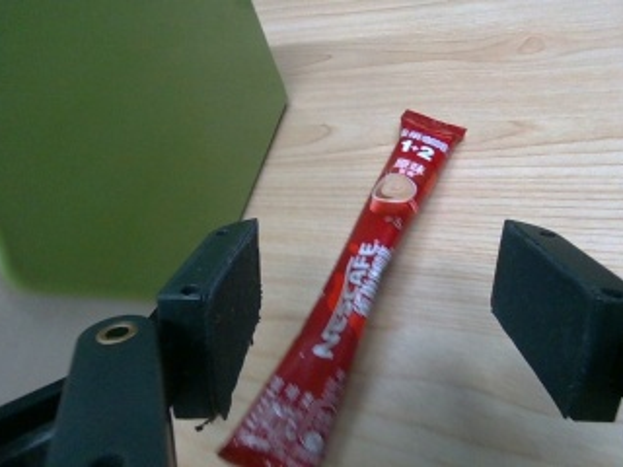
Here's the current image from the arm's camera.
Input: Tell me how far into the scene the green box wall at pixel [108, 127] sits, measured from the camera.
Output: Roughly 11.5 centimetres
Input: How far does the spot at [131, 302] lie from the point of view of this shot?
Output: Roughly 12.5 centimetres
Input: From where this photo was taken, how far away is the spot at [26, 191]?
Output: Roughly 9.5 centimetres
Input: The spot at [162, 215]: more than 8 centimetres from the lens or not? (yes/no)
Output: Yes
